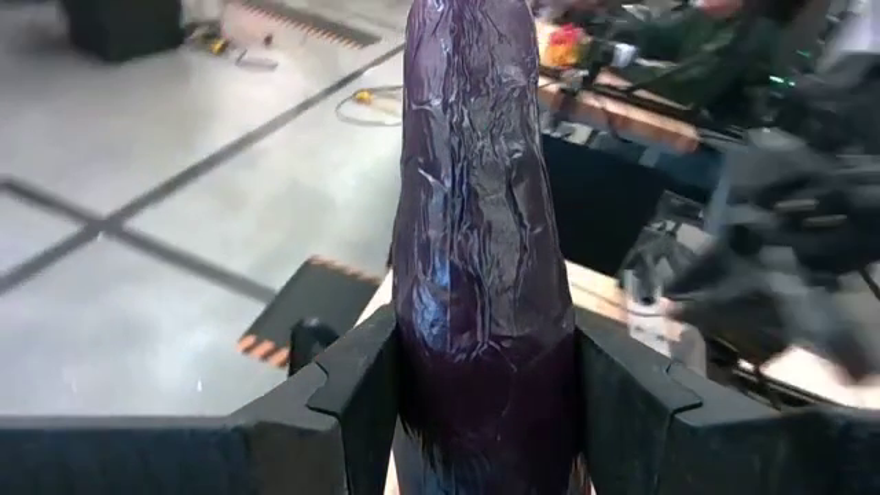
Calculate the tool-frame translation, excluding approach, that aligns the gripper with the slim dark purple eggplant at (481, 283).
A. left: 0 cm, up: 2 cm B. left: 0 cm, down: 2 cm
A. left: 0 cm, up: 2 cm
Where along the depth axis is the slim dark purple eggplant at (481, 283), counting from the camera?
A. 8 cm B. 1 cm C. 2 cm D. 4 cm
A. 8 cm
